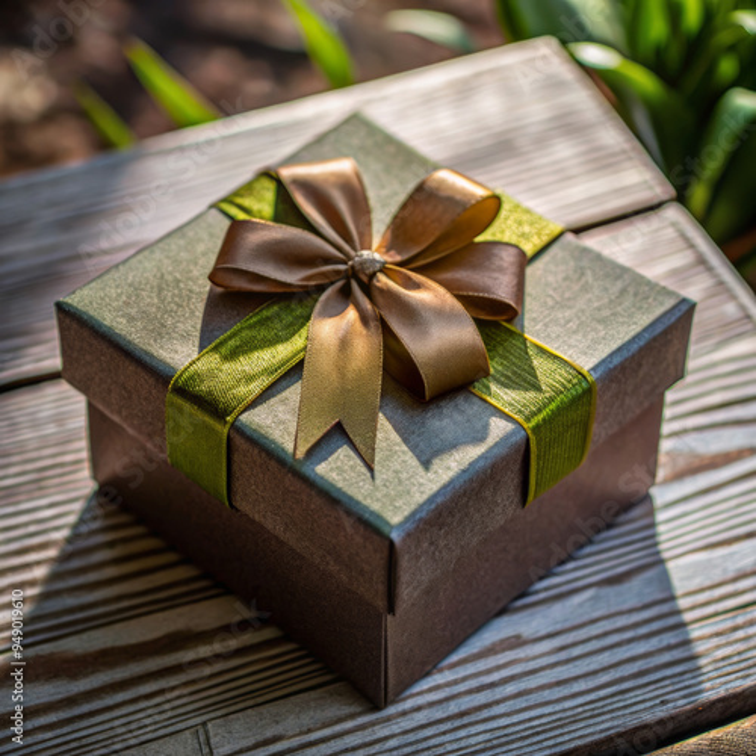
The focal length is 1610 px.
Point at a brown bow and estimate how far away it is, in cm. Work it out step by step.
Pixel: (380, 291)
Endpoints: (210, 278), (519, 300)
Size in the image = √((519 − 210)² + (300 − 278)²) = 310 px
Actual size ≈ 8.8 cm
Depth = focal length × actual size ÷ size in the image = 1610 × 8.8 ÷ 310 = 45.7 cm
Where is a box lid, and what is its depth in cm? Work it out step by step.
Pixel: (416, 439)
Endpoints: (67, 375), (670, 384)
Size in the image = √((670 − 67)² + (384 − 375)²) = 603 px
Actual size ≈ 16.7 cm
Depth = focal length × actual size ÷ size in the image = 1610 × 16.7 ÷ 603 = 44.6 cm
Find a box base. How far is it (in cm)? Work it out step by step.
Pixel: (339, 607)
Endpoints: (103, 489), (638, 498)
Size in the image = √((638 − 103)² + (498 − 489)²) = 535 px
Actual size ≈ 15.4 cm
Depth = focal length × actual size ÷ size in the image = 1610 × 15.4 ÷ 535 = 46.3 cm
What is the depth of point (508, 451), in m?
0.427
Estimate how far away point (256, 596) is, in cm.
46.9
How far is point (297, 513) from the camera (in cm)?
42.4
